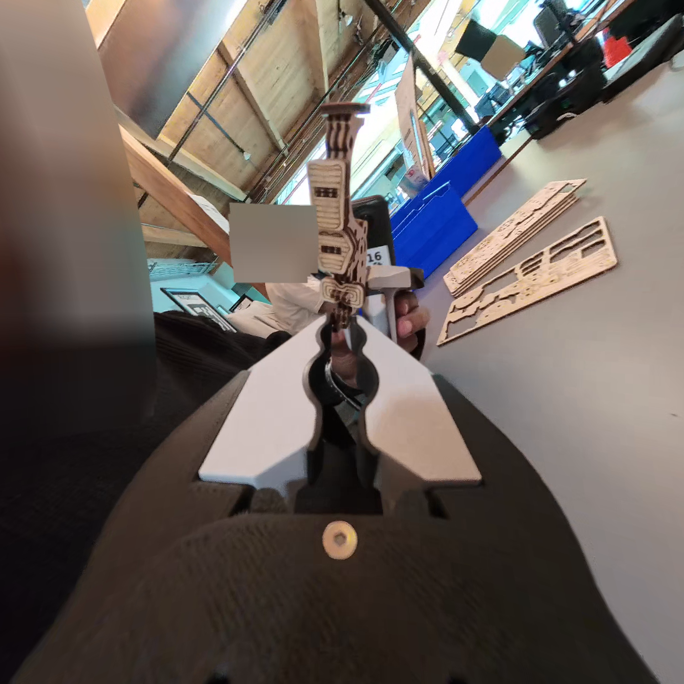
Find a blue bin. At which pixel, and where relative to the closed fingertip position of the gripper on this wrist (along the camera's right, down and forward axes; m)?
(433,226), offset (0.172, -0.204, 0.388)

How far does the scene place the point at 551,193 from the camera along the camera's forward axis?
14.24 inches

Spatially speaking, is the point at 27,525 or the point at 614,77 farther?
the point at 614,77

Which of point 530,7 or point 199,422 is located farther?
point 530,7

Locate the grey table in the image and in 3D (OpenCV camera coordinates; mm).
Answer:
[555,407], at (125, 38, 168)

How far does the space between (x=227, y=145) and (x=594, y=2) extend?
480.7 centimetres

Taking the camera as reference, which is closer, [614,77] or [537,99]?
[614,77]

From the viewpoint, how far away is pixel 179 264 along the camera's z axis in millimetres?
4986

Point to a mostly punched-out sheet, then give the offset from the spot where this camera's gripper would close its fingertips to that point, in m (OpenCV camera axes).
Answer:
(533, 277), offset (0.185, -0.048, 0.125)

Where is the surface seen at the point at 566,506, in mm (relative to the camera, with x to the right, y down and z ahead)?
(101, 74, 130)

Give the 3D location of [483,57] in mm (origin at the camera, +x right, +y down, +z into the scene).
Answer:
(1067, -2135, 2156)

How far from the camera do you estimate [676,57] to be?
0.387 meters

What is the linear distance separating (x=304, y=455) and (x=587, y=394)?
17.0 centimetres

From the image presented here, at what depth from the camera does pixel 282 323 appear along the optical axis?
1290mm

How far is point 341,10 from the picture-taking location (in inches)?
168.47

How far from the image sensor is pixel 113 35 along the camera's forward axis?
5.916 ft

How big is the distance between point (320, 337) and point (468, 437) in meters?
0.063

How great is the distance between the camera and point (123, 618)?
0.135ft

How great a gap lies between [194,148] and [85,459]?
16.521 ft

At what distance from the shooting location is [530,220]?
35.4 centimetres
